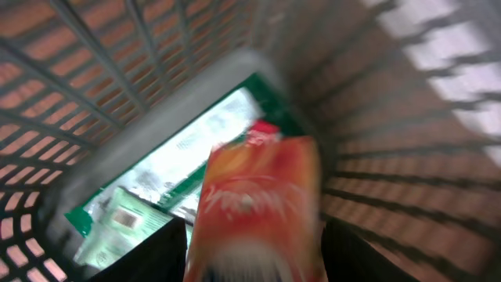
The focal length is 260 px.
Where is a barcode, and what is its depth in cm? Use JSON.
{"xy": [122, 216], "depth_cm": 28.5}
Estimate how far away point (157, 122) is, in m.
0.325
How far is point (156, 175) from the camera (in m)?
0.313
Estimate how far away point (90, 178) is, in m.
0.301
